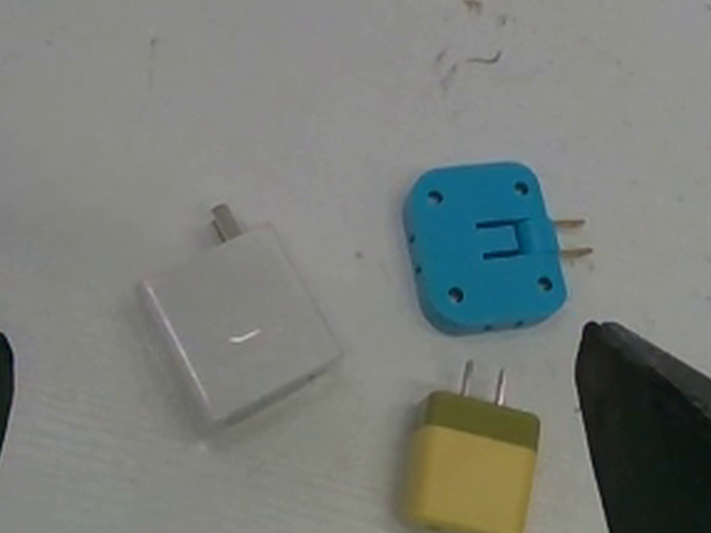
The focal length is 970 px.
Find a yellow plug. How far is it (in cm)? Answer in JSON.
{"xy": [474, 447], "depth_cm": 32.7}
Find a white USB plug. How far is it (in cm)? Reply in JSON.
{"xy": [239, 321], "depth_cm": 33.3}
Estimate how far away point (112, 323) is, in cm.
35.1
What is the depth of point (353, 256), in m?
0.376
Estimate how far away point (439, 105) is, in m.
0.410
